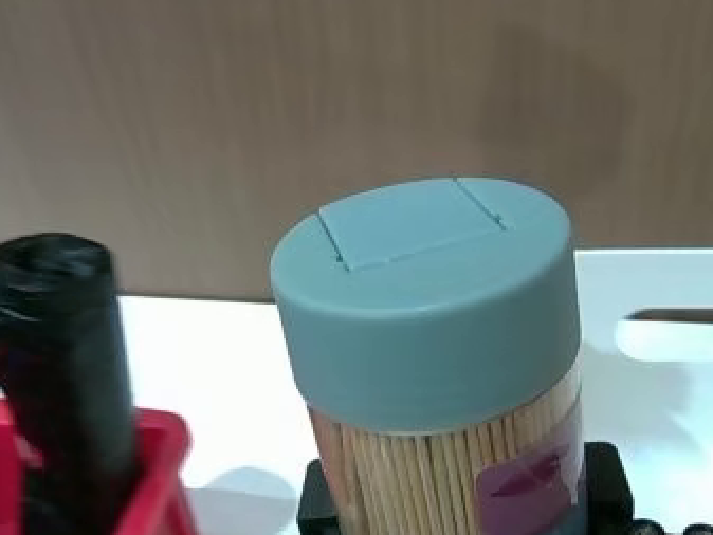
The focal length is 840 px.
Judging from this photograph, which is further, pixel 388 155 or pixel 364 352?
pixel 388 155

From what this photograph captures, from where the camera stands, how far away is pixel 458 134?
42.8cm

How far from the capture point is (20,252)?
0.986 ft

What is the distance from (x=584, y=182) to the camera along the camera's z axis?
42.8 centimetres

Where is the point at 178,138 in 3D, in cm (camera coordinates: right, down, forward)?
(-9.7, -7.2, 47.1)

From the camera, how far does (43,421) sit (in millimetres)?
304

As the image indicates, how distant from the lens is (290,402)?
462mm

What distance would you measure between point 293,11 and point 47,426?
0.221m

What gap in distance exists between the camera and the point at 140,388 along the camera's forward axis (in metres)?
0.484

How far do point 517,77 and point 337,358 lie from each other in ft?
1.042

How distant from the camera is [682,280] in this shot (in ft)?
1.121

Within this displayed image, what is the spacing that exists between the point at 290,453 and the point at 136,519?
0.398 feet

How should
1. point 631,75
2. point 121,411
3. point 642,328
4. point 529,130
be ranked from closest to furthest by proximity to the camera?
point 121,411
point 642,328
point 631,75
point 529,130

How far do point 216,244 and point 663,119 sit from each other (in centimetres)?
26.9

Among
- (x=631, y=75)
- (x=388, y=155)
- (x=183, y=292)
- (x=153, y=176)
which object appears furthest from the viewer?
(x=183, y=292)

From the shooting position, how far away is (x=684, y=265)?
33.8 cm

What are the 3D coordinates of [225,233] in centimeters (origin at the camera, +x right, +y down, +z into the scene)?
(-7.7, -2.1, 50.7)

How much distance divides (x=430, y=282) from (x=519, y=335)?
1.4 centimetres

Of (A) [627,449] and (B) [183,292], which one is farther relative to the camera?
(B) [183,292]

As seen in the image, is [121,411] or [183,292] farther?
[183,292]

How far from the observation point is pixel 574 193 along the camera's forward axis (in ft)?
1.421

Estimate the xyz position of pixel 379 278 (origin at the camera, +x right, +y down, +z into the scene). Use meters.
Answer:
(0.003, 0.001, 0.113)

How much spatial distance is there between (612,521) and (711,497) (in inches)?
10.47
